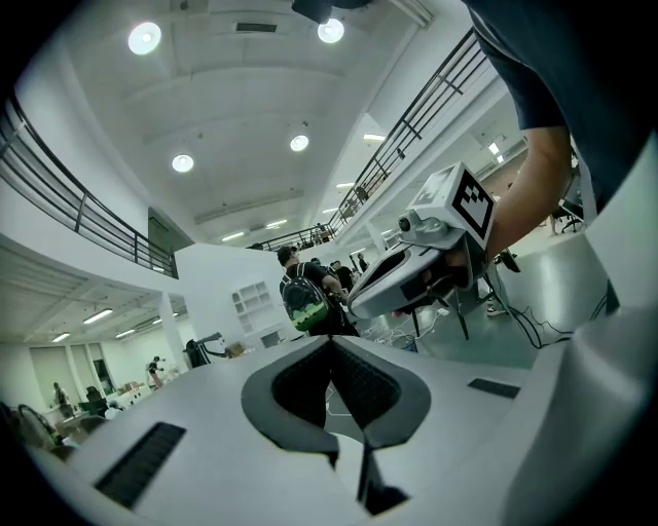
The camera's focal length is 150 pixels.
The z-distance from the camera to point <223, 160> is 14ft.
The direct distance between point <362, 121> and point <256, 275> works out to 23ft.
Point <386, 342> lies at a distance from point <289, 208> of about 27ft.
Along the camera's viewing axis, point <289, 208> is 28ft out.
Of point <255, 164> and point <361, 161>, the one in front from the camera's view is point <255, 164>.
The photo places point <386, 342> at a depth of 7ft.
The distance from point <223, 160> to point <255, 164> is 4ft.
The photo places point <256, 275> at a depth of 15ft.
